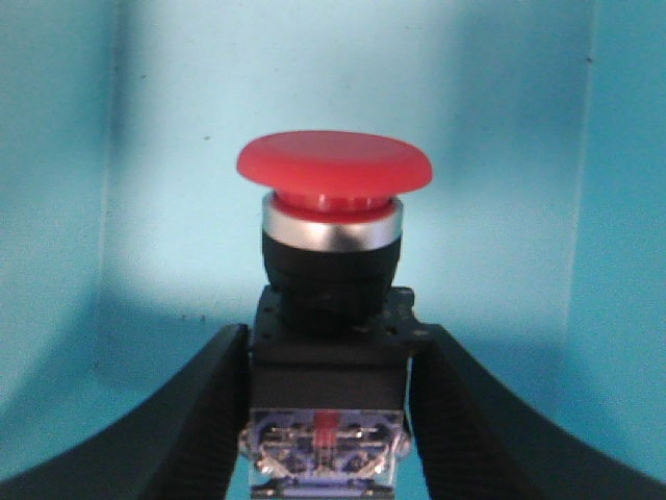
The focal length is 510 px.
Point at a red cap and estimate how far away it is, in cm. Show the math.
Pixel: (319, 171)
Edge pixels: (239, 172), (431, 172)
Size in pixels = 431 − 239 = 192 px
Physical size ≈ 3.7 cm
Distance from the camera = focal length × physical size / size in pixels = 510 × 3.7 / 192 = 9.8 cm
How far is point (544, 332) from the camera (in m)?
0.249
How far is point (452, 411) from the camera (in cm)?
7.9
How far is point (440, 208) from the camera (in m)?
0.244
